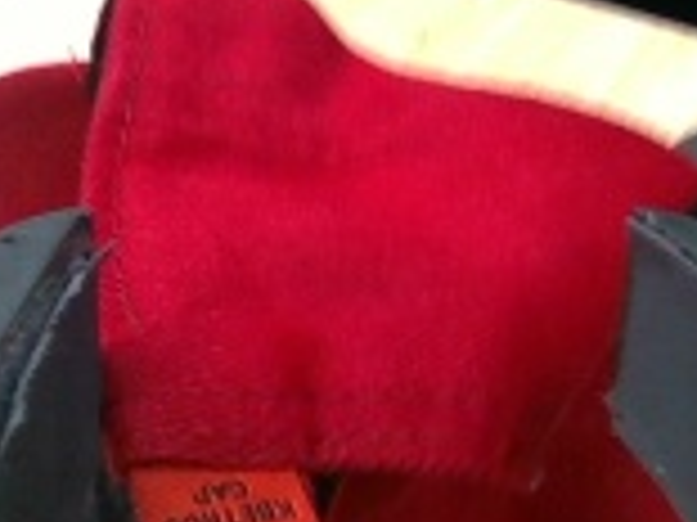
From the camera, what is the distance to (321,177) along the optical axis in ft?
0.483

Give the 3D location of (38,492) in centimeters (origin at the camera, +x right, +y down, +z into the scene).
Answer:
(-2.5, 1.9, 7.7)

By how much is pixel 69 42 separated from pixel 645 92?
11.48 inches

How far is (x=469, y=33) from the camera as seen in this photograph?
48.7 centimetres

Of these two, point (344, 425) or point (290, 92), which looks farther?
point (290, 92)

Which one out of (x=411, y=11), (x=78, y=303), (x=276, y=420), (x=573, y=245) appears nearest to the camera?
(x=78, y=303)

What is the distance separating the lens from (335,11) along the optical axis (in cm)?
51.0

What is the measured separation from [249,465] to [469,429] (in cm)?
3.1

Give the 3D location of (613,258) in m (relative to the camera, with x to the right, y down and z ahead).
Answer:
(0.039, 0.000, 0.148)

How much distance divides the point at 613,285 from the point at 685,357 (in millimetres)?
56

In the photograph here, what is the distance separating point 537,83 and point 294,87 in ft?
1.047

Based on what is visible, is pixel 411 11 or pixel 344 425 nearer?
pixel 344 425

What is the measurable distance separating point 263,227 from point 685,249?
0.061 metres

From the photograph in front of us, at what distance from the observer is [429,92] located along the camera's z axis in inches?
6.24

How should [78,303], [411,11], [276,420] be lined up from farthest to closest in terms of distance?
[411,11], [276,420], [78,303]

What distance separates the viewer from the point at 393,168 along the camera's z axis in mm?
150

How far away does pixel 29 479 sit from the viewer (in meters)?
0.075

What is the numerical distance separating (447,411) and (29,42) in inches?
17.56

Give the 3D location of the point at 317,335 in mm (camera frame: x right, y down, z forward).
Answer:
(-4, 10, 131)

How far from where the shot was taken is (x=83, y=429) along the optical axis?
90mm

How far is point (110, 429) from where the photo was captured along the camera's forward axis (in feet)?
0.383

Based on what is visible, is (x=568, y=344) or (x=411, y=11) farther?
(x=411, y=11)

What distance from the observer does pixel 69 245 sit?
9.2cm
